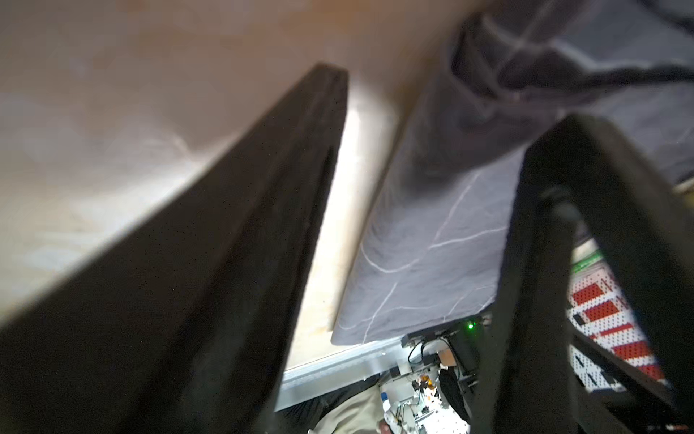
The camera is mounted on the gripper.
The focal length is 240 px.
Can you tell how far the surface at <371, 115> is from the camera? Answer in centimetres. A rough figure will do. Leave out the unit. 11
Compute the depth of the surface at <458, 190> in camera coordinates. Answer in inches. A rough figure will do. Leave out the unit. 5
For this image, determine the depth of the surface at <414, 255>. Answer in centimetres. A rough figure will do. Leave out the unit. 15
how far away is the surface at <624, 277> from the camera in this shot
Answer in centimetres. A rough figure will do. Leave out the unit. 5
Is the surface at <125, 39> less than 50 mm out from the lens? No
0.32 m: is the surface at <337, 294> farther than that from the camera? No
